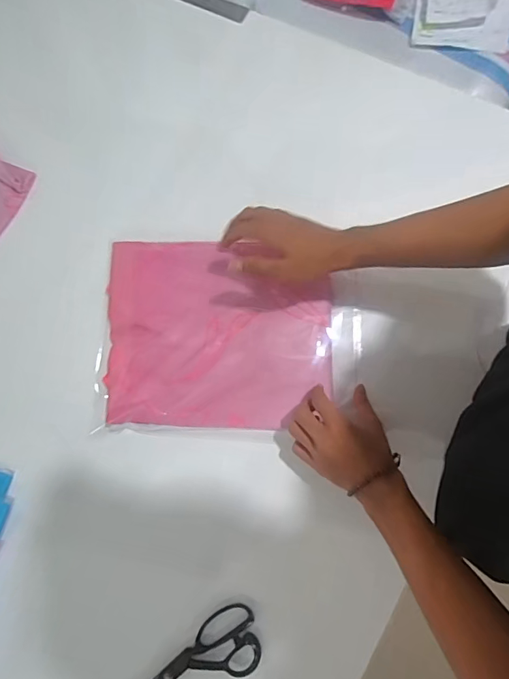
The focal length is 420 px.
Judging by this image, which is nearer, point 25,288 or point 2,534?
point 2,534

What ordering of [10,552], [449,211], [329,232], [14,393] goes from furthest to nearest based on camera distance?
[14,393], [10,552], [329,232], [449,211]

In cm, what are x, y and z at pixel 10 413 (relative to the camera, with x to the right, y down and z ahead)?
(-36.8, 11.1, 63.9)

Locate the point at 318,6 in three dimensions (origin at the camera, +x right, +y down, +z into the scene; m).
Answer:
(0.117, -0.604, 0.772)

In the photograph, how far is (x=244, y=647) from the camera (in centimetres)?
53.6

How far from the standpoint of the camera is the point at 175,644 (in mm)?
544

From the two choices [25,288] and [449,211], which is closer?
[449,211]

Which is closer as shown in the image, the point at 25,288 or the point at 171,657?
the point at 171,657

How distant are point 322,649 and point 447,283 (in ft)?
1.648

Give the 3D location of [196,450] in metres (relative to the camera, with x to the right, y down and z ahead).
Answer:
(-0.080, 0.153, 0.589)

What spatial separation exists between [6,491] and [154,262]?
1.261 feet

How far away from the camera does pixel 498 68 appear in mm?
731

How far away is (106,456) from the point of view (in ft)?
1.969

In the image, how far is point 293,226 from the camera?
51.1cm

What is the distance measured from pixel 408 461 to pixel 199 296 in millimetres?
361

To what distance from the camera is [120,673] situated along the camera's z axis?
54.2 centimetres

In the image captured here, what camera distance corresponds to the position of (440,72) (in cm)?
74.5

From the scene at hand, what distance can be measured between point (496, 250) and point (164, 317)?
41.4 cm

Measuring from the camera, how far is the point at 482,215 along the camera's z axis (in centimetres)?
43.0

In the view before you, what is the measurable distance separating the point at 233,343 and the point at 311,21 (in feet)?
2.089

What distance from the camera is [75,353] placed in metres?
0.685

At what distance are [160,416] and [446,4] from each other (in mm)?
827

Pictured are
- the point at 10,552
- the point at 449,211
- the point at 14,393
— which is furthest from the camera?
the point at 14,393
